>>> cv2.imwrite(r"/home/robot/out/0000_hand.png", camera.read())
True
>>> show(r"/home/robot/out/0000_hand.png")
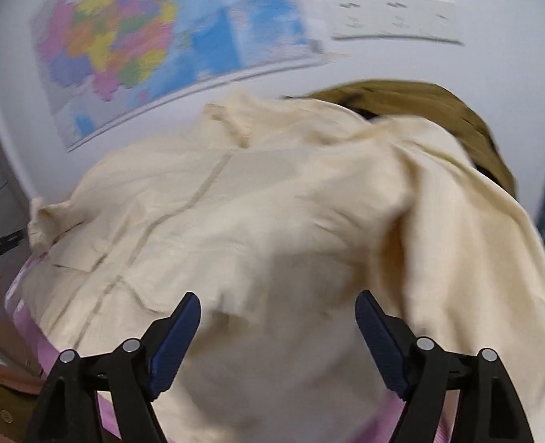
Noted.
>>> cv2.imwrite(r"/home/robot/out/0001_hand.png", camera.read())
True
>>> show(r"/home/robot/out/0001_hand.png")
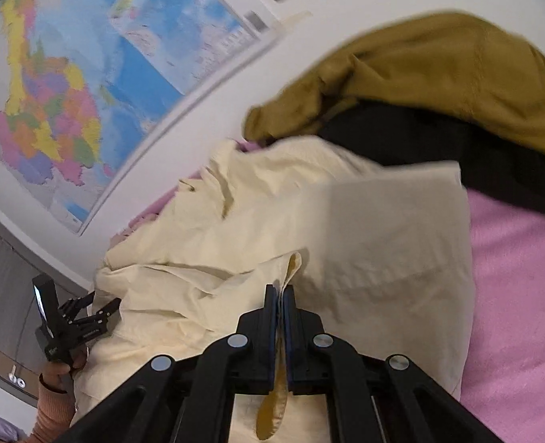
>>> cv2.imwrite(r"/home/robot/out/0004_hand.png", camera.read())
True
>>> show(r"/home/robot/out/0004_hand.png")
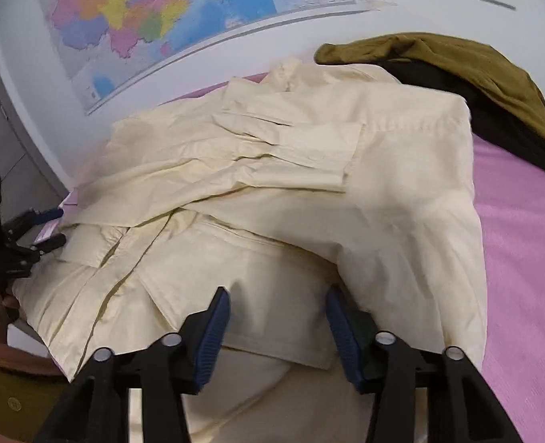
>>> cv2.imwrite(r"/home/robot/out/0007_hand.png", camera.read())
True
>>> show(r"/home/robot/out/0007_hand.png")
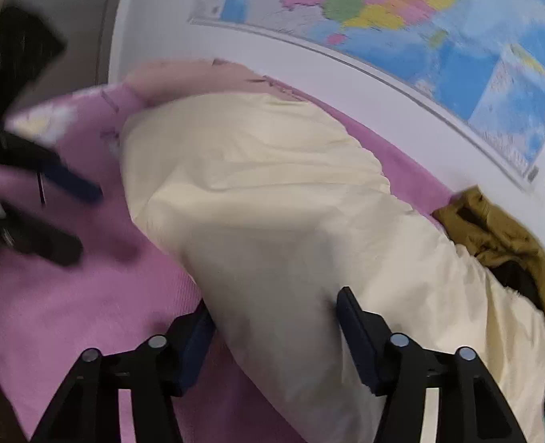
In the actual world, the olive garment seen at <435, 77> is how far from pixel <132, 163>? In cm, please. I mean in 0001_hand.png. About 44.9 cm
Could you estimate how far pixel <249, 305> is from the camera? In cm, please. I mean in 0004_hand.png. About 11.4 cm
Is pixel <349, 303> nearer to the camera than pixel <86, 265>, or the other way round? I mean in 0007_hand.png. Pixel <349, 303>
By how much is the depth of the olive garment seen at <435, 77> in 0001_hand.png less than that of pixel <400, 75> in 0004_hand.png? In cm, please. 9.6 cm
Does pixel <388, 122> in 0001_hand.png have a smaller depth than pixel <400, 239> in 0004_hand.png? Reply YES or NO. NO
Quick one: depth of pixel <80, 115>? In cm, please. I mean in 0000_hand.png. About 52.8 cm
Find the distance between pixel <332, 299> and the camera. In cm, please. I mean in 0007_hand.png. About 10.9 cm
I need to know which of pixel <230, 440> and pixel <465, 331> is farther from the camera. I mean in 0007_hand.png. Pixel <465, 331>
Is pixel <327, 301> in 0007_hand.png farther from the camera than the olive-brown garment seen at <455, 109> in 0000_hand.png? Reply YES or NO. NO
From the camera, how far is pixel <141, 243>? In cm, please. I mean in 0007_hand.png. About 15.0 cm
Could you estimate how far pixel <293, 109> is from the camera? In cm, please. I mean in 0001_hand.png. About 20.6 cm
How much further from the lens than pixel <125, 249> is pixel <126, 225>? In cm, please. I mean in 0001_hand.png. About 17.5 cm
